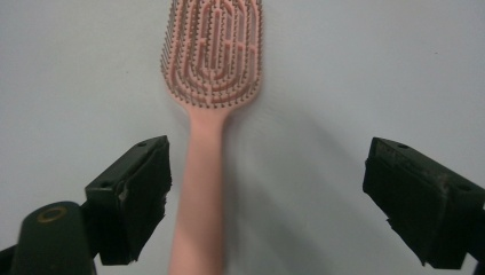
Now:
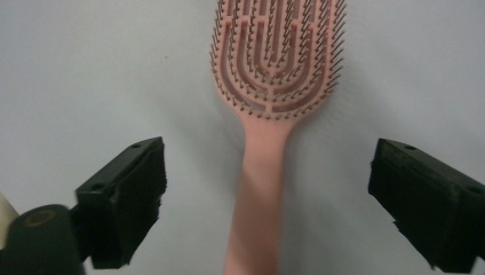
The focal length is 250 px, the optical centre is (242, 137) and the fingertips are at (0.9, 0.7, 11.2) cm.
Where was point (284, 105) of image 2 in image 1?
[221, 98]
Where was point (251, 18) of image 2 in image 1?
[194, 40]
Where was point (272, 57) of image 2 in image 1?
[211, 66]
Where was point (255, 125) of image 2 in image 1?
[197, 113]
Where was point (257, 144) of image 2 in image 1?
[199, 128]
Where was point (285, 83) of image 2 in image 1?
[221, 83]
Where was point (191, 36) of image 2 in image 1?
[147, 55]
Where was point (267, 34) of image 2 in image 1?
[206, 50]
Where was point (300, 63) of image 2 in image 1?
[233, 70]
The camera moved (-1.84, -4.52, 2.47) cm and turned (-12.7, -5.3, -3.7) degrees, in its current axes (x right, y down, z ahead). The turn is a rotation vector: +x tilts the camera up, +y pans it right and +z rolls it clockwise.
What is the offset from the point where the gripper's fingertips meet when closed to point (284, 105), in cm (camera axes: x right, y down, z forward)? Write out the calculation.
Match in image 1: (221, 98)
Lens distortion: small
Corrected for the turn = (221, 98) rotated by (12.7, 5.3, 3.7) degrees = (248, 38)
Disparity in y = 38 - 105 = -67 px
Pixels from centre = 38 - 137 = -99 px
Depth = (focal length * move down - pixels from centre * move ahead) / disparity = (250 * (-4.52) - (-99) * 2.47) / (-67) = (-1130 - (-244.53)) / (-67) = -885.47 / (-67) = 13.2 cm
Right of the camera = (x - centre x) * depth / focal length = (284 - 242) * 13.2 / 250 = 2.2 cm
Down from the camera = (y - centre y) * depth / focal length = (105 - 137) * 13.2 / 250 = -1.7 cm
Offset = (right, down, depth) - fingertips = (2.2, -1.7, 13.2) - (0.9, 0.7, 11.2) = (1.3, -2.4, 2.0) cm
Between the fingers? no
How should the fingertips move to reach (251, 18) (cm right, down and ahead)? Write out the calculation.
Match in image 1: (194, 40)
Lens distortion: small
Corrected for the turn = (194, 40) rotated by (12.7, 5.3, 3.7) degrees = (222, -32)
Disparity in y = -32 - 18 = -50 px
Pixels from centre = -32 - 137 = -169 px
Depth = (focal length * move down - pixels from centre * move ahead) / disparity = (250 * (-4.52) - (-169) * 2.47) / (-50) = (-1130 - (-417.43)) / (-50) = -712.57 / (-50) = 14.3 cm
Right of the camera = (x - centre x) * depth / focal length = (251 - 242) * 14.3 / 250 = 0.5 cm
Down from the camera = (y - centre y) * depth / focal length = (18 - 137) * 14.3 / 250 = -6.8 cm
Offset = (right, down, depth) - fingertips = (0.5, -6.8, 14.3) - (0.9, 0.7, 11.2) = (-0.4, -7.5, 3.1) cm
Between the fingers? no
